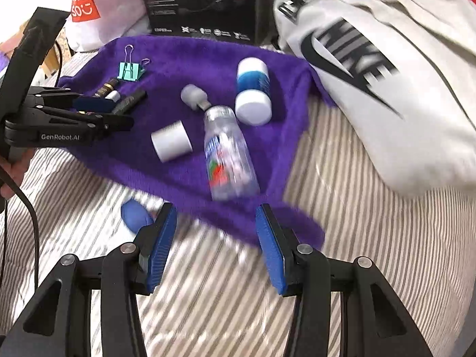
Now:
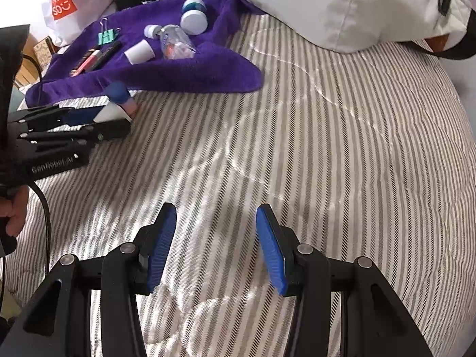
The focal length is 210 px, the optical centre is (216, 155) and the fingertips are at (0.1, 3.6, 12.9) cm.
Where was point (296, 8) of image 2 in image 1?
[388, 142]
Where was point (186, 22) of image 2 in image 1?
[245, 109]
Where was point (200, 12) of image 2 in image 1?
[264, 97]
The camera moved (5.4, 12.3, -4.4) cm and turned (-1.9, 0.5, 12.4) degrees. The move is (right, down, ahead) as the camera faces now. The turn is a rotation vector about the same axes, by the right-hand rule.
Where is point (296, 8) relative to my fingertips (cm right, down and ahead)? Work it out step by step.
In image 1: (388, 142)
Lens distortion: too large to triangulate
Estimated depth ≈ 18.8 cm
Right of the camera ≈ 9.4 cm
Down from the camera ≈ -17.3 cm
From the fingertips = (right, down, depth) - fingertips = (9.4, -17.3, 18.8) - (0.1, 3.6, 12.9) = (9.3, -20.9, 5.9) cm
Would closing now pinch that exact spot? no
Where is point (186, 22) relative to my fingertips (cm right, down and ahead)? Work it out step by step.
In image 1: (245, 109)
Lens distortion: too large to triangulate
Estimated depth ≈ 23.8 cm
Right of the camera ≈ -4.0 cm
Down from the camera ≈ -17.8 cm
From the fingertips = (right, down, depth) - fingertips = (-4.0, -17.8, 23.8) - (0.1, 3.6, 12.9) = (-4.1, -21.4, 10.9) cm
Would closing now pinch that exact spot? no
